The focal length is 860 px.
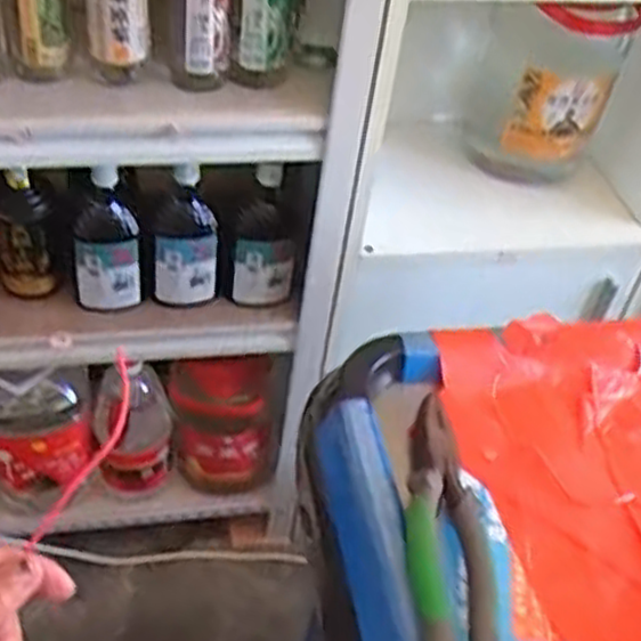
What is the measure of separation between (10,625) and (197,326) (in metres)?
0.721

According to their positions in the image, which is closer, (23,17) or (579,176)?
(23,17)

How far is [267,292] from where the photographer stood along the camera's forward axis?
1.115 m

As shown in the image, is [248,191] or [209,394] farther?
[209,394]

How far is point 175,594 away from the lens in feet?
4.620

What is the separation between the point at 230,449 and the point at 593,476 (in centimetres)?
79.5

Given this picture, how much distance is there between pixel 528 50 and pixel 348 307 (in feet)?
1.473

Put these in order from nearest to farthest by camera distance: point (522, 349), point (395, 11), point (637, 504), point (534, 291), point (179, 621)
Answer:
point (637, 504)
point (522, 349)
point (395, 11)
point (534, 291)
point (179, 621)

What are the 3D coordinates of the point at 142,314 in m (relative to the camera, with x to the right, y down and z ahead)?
(-0.234, -0.008, 1.124)

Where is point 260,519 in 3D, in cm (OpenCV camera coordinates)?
(-10.5, 34.7, 152.8)

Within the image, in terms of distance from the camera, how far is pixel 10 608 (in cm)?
42.0

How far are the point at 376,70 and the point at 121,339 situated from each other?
18.90 inches

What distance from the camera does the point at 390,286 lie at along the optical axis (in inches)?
43.63

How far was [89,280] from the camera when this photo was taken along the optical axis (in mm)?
1067

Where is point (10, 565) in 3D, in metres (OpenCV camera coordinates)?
(-0.154, 0.122, 0.429)

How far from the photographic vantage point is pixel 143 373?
4.308 ft

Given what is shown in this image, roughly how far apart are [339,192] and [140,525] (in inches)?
28.71

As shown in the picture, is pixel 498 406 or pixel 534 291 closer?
pixel 498 406

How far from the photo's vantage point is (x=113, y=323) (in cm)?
111.4

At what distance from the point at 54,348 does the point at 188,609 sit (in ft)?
1.718

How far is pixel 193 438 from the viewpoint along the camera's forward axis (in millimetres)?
1358

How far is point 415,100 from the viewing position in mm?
1196

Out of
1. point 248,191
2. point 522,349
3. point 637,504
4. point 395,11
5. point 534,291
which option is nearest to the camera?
point 637,504
